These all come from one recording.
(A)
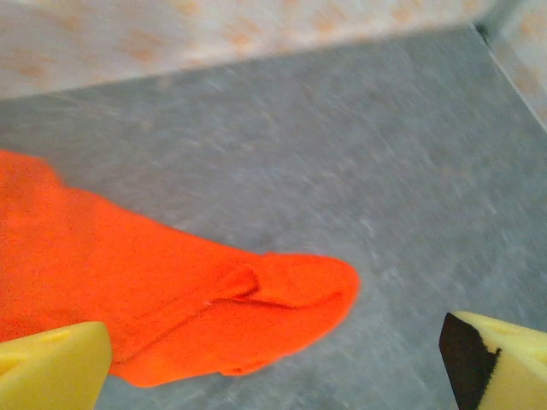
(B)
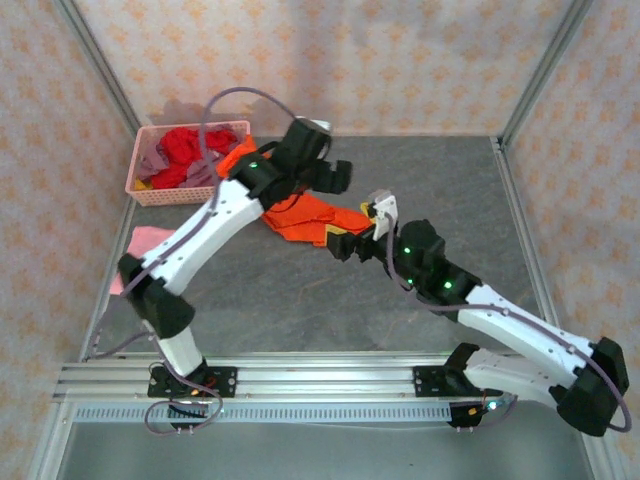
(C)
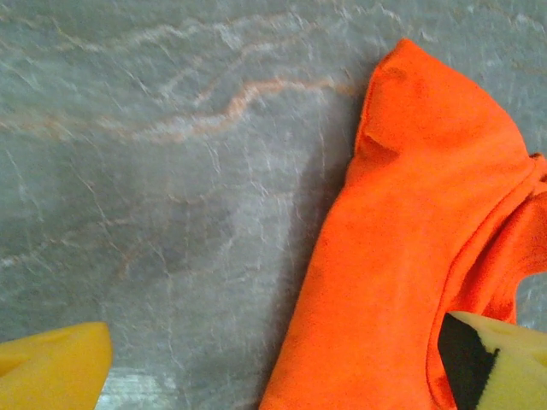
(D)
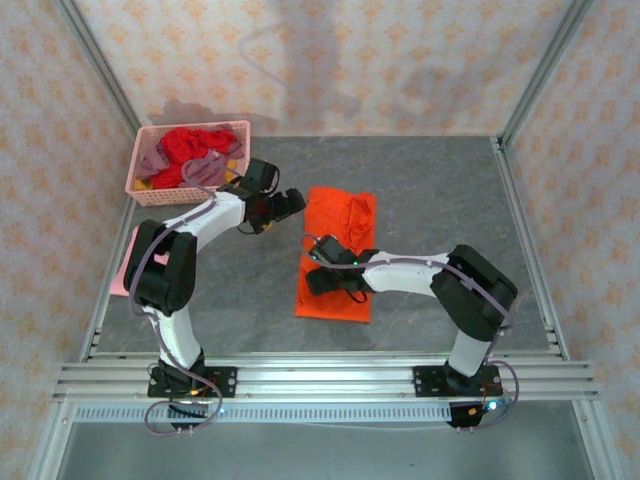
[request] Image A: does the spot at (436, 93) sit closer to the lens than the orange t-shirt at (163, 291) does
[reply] No
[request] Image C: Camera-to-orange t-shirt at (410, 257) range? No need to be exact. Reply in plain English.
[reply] It's 173 millimetres away.
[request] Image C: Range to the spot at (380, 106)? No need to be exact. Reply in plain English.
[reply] About 169 millimetres.
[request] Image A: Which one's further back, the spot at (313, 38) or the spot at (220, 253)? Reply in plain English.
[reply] The spot at (313, 38), I'd say.
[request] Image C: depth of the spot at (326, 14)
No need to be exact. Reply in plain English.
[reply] That's 163 millimetres.
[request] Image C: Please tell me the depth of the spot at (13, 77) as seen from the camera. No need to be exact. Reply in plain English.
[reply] 113 millimetres or so.
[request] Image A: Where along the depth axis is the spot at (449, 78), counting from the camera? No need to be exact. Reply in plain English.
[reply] Maybe 550 millimetres.
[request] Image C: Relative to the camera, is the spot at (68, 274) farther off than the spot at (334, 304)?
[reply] No
